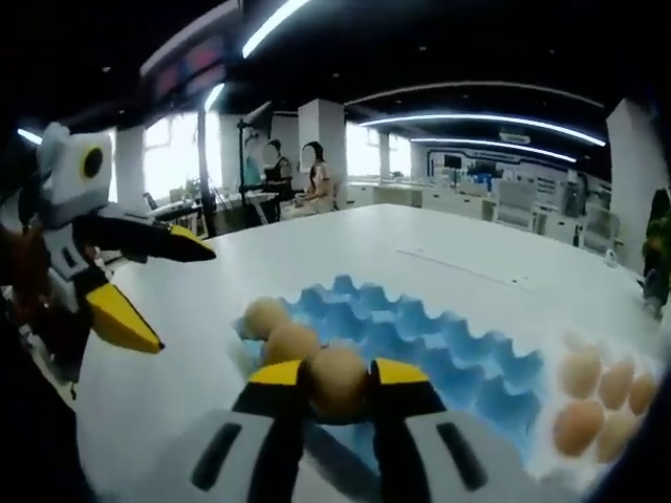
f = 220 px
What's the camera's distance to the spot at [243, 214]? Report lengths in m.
1.906 m
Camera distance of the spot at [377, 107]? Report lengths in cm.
410.5 cm
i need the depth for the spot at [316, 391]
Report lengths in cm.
10.4 cm
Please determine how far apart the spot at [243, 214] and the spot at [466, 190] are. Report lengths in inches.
98.5 in
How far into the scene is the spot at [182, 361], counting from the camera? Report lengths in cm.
15.6 cm
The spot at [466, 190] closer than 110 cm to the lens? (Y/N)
N
